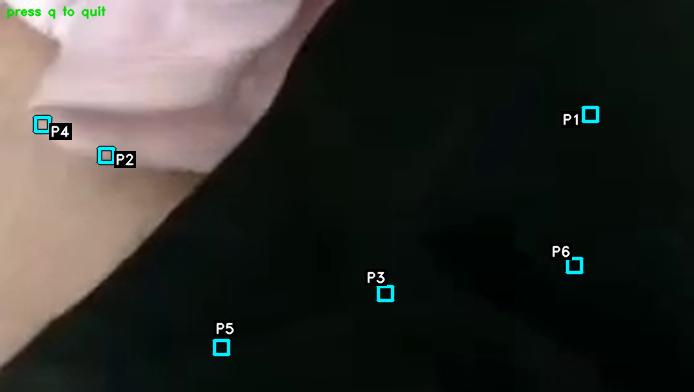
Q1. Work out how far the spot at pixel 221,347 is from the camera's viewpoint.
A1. 0.116 m

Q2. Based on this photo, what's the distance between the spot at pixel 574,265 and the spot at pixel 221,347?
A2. 0.050 m

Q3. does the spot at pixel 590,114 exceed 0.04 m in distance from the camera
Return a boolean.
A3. true

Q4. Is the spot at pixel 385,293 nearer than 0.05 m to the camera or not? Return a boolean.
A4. false

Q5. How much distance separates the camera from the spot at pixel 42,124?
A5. 0.147 m

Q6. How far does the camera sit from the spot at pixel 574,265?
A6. 0.094 m

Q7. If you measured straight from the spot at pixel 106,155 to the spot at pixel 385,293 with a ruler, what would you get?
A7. 0.062 m

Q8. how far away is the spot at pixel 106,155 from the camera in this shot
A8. 0.147 m

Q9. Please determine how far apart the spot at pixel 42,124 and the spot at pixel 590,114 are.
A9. 0.093 m

